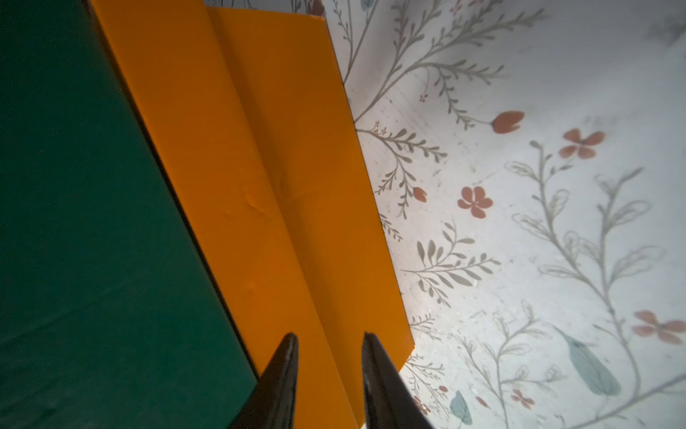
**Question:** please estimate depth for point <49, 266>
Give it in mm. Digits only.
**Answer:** 79

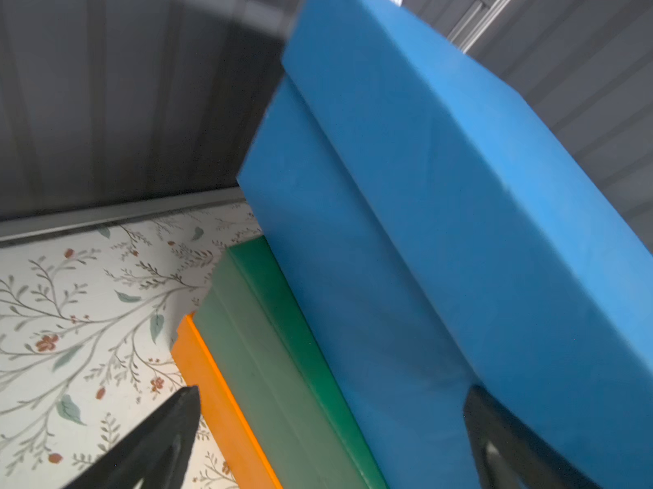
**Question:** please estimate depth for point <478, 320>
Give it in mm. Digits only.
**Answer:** 82

